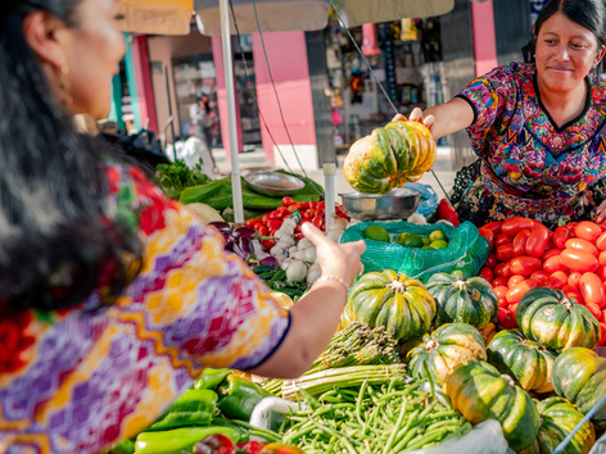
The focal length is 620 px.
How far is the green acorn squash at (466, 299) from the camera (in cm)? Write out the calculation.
Endpoints: (427, 290), (494, 291)
Actual span ≈ 27.0 cm
Span in pixels = √((494 − 427)² + (291 − 290)²) = 67 px
Depth = focal length × actual span / span in pixels = 620 × 27.0 / 67 = 249.9 cm
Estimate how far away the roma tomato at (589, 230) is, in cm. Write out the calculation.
Endpoints: (575, 226), (600, 235)
Actual span ≈ 12.7 cm
Span in pixels = √((600 − 575)² + (235 − 226)²) = 27 px
Depth = focal length × actual span / span in pixels = 620 × 12.7 / 27 = 291.6 cm
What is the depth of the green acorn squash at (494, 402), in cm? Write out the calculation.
Endpoints: (446, 376), (537, 433)
Actual span ≈ 34.7 cm
Span in pixels = √((537 − 446)² + (433 − 376)²) = 107 px
Depth = focal length × actual span / span in pixels = 620 × 34.7 / 107 = 201.1 cm
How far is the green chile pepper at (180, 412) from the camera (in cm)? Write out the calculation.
Endpoints: (147, 428), (211, 421)
Actual span ≈ 20.2 cm
Span in pixels = √((211 − 147)² + (428 − 421)²) = 64 px
Depth = focal length × actual span / span in pixels = 620 × 20.2 / 64 = 195.7 cm
